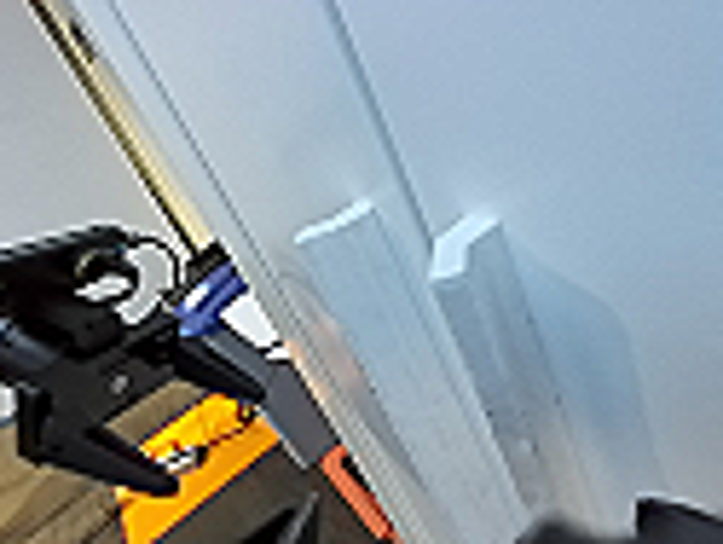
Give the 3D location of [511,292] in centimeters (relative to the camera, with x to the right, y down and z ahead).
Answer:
(4.5, 0.6, 14.7)

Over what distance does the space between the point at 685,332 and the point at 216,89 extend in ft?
0.85

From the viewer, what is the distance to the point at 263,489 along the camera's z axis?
160.8 centimetres

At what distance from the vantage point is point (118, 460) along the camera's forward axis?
0.876 ft

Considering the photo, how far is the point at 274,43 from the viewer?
0.20m

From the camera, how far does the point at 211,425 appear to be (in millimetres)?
1973

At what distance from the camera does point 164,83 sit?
0.37 meters

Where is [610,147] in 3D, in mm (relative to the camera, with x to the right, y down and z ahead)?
(51, -25, 100)

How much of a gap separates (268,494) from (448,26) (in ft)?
5.48

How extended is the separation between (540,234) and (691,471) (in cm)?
7.8

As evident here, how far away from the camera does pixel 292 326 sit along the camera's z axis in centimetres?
48.6

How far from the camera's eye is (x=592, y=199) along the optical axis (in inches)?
4.35

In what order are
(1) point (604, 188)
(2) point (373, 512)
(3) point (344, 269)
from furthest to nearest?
(2) point (373, 512)
(3) point (344, 269)
(1) point (604, 188)

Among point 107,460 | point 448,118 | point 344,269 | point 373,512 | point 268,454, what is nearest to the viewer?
point 448,118

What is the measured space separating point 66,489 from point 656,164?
96.73 inches

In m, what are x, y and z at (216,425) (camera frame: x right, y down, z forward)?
(-0.550, 0.587, 1.957)

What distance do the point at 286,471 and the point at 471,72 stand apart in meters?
1.67

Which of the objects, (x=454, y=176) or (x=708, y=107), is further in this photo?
(x=454, y=176)

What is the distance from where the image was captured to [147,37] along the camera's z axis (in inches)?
13.21

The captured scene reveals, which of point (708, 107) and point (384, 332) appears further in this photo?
point (384, 332)

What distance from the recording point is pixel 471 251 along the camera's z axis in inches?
5.43

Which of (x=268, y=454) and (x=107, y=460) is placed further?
(x=268, y=454)

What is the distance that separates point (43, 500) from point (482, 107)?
2481mm
